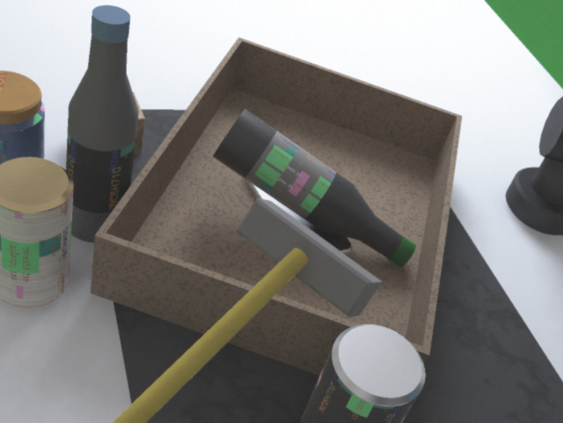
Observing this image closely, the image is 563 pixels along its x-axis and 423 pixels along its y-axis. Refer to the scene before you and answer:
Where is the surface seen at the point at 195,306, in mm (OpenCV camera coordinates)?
(-76, 83, 647)

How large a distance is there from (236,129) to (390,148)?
0.943 feet

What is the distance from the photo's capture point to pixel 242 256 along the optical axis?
74.5 cm

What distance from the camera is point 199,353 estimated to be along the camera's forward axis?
39.0cm

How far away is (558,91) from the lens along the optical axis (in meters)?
1.19

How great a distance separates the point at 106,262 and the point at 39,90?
7.36 inches

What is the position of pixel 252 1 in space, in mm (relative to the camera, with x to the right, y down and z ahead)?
(-46, -338, 1177)

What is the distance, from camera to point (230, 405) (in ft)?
2.03

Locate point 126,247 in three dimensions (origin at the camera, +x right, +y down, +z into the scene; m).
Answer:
(-0.131, 0.030, 0.623)

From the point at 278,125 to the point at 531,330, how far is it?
394 mm

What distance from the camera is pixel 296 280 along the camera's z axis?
738 millimetres

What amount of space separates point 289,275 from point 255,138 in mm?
330

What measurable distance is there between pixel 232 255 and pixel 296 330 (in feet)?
0.46

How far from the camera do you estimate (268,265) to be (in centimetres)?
74.4

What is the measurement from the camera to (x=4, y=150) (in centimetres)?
69.1

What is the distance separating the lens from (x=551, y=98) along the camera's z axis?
3.836 feet

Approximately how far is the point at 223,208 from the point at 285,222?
0.36m

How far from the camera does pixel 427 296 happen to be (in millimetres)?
671
